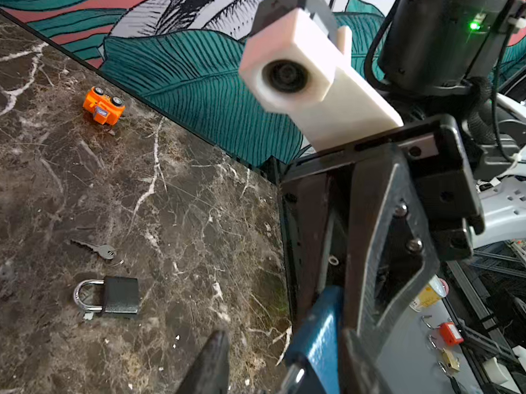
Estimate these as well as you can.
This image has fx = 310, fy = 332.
Operator: After a vertical flip of this frame, where would the silver key at pixel (107, 253) appear: right or left?
Robot: left
Operator: Which side of the orange toy car do I nudge, right or left, so it ends up farther from the middle of the image?
Robot: right
